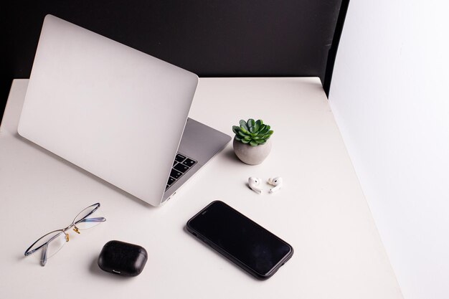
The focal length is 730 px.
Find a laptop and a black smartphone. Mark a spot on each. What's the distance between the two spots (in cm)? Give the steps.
Laptop: at (115, 112), depth ~ 104.7 cm
Black smartphone: at (240, 239), depth ~ 99.6 cm
Offset across the image ~ 24.9 cm
Depth offset = 104.7 - 99.6 = 5.1 cm
Straight-line distance = sqrt(offset across the image**2 + depth offset**2) = sqrt(24.9**2 + 5.1**2) = 25.4 cm
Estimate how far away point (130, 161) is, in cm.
103.9
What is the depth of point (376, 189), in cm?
129.8
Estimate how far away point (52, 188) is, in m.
1.062
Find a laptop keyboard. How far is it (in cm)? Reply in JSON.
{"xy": [179, 168], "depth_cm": 109.9}
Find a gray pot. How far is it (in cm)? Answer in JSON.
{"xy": [252, 152], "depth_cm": 111.1}
